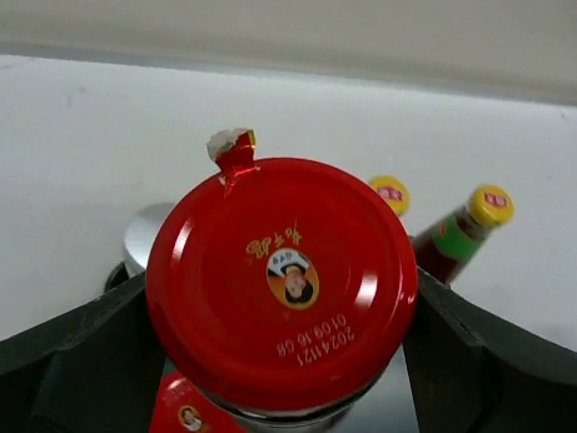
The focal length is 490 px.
Operator: depth from camera for the spot at pixel 123,403
Give it in cm.
Robot: 10.7 centimetres.
Operator: Compute the depth of the spot at pixel 503,232 in camera coordinates. Give it in cm.
Robot: 59.1 centimetres.
Operator: Is the spot at pixel 89,353 nearer than 20 centimetres to the camera or not?
Robot: Yes.
Operator: distance camera the spot at pixel 270,193
Give it in cm.
Robot: 12.5 centimetres.
Operator: What depth does the camera see the spot at pixel 69,341 at, in cm?
Robot: 8.8 centimetres.
Operator: Estimate the camera's range to the spot at pixel 528,381. Give it in cm.
Robot: 6.3 centimetres.
Operator: The spot at pixel 140,270 is how far from the camera, in cm?
Robot: 32.3 centimetres.
